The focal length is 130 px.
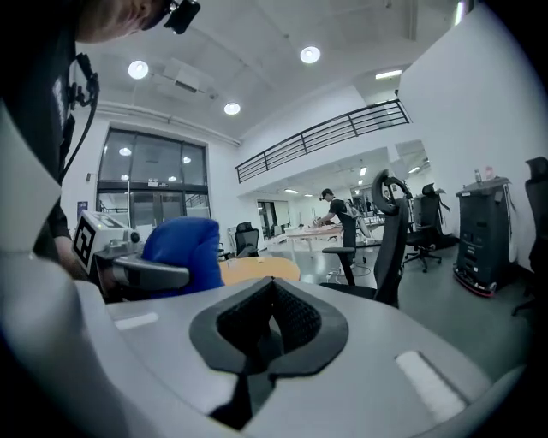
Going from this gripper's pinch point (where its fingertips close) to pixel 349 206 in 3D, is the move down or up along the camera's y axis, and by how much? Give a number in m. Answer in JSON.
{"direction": "up", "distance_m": 0.190}

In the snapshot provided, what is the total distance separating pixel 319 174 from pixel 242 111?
3578 mm

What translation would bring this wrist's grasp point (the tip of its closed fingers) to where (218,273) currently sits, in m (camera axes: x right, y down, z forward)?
(-0.062, 0.020, 0.040)

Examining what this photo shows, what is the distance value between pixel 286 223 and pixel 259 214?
5.259 ft

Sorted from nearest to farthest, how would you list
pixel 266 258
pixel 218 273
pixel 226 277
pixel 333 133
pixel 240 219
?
pixel 218 273 < pixel 226 277 < pixel 266 258 < pixel 333 133 < pixel 240 219

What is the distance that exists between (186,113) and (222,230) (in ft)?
14.095

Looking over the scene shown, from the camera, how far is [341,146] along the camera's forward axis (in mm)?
2985

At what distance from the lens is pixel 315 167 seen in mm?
3397

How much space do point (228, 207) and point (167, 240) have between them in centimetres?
489.2

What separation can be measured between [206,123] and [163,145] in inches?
67.81

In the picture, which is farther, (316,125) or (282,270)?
(316,125)

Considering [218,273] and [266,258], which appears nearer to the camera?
[218,273]

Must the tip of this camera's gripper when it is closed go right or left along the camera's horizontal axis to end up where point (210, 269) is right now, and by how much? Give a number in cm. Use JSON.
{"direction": "left", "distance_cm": 6.9}

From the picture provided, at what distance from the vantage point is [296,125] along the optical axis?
3.727 m

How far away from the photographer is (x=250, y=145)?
488.1cm

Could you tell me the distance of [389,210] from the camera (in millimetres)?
350

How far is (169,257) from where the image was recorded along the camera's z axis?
0.411 ft

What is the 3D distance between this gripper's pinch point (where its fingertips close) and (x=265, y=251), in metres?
5.391

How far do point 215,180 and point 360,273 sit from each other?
16.204 feet

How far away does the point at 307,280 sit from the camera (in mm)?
2020

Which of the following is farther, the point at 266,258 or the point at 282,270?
the point at 266,258

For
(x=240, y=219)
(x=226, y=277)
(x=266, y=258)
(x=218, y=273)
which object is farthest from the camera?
(x=240, y=219)

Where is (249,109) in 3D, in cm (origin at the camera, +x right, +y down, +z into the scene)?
(-85.2, -372.9, 379.5)

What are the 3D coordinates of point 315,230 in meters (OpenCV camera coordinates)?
(0.796, 0.307, 2.391)

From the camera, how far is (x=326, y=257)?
9.597 feet

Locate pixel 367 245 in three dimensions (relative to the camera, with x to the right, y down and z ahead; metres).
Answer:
(2.385, 0.801, 2.822)

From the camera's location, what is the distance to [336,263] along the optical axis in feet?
7.895
